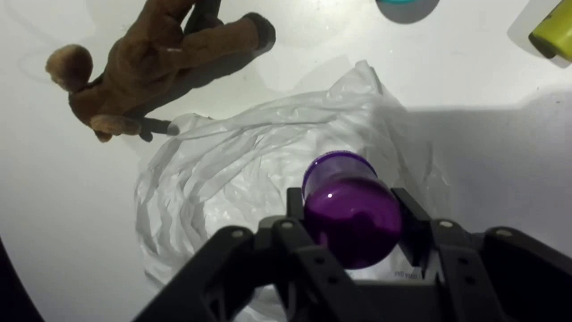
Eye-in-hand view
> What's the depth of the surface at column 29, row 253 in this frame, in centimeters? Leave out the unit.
50.7
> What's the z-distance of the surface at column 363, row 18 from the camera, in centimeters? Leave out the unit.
28.5
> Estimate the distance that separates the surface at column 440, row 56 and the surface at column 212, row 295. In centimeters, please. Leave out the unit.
27.3
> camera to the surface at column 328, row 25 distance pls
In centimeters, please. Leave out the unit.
29.4
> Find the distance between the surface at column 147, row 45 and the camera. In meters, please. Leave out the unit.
0.248
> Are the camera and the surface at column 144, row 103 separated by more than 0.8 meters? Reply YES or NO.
NO
